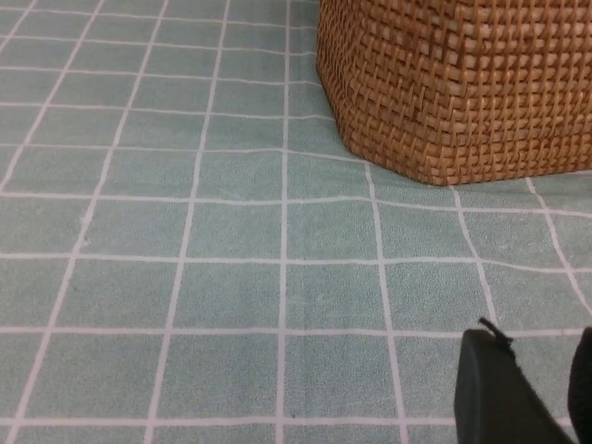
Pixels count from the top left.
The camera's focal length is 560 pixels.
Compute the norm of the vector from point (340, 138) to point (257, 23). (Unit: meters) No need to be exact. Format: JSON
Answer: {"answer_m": 0.15}
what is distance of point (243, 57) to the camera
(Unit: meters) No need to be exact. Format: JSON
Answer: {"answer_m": 0.40}
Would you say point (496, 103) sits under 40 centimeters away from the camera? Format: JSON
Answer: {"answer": true}
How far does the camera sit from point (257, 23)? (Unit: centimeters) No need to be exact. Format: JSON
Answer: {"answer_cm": 44}
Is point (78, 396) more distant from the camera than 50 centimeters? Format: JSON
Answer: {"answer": false}
